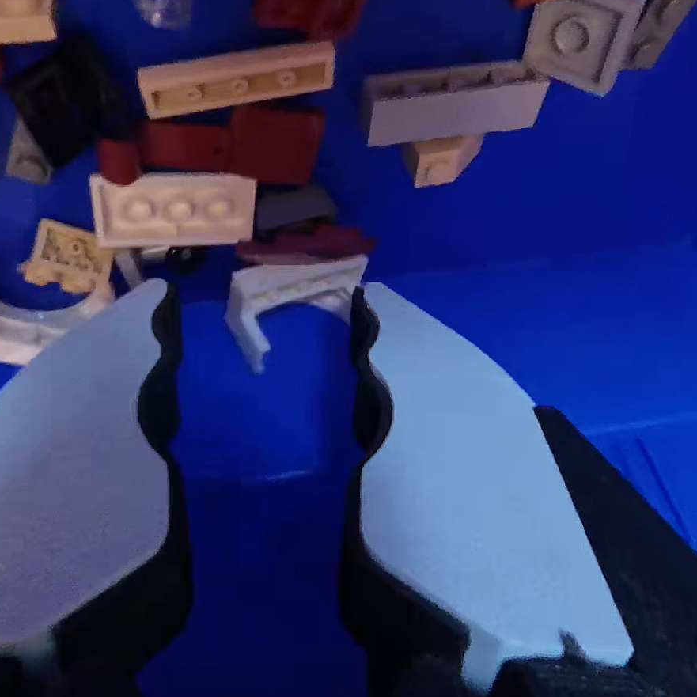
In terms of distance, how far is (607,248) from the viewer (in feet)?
0.588

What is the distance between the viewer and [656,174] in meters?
0.158

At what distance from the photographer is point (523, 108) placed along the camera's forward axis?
0.121 metres

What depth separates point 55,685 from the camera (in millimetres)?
62

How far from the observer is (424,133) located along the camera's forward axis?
120 mm

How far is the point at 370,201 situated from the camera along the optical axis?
143 mm

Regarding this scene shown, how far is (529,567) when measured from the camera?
0.242ft

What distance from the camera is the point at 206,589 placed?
0.131m

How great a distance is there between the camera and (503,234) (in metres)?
0.164
